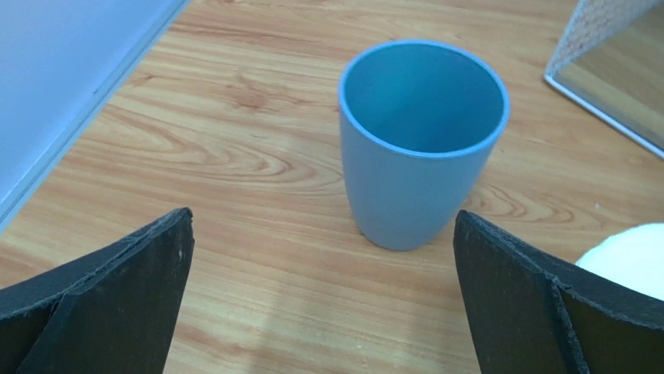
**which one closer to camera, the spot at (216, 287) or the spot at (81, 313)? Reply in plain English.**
That's the spot at (81, 313).

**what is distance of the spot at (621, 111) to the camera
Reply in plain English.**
Estimated at 13.2 inches.

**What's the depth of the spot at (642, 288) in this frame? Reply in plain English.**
Roughly 6.3 inches from the viewpoint.

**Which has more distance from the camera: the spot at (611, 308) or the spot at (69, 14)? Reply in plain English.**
The farther one is the spot at (69, 14).

